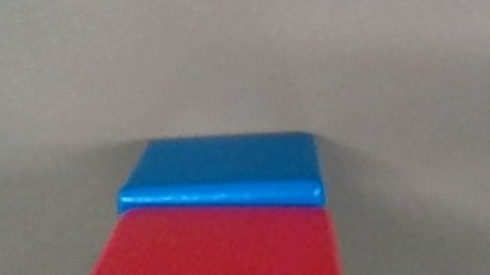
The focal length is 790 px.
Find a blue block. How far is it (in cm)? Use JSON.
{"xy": [228, 170], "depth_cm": 19.6}
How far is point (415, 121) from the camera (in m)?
0.23
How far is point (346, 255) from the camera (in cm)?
23.7
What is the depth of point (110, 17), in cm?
22.5
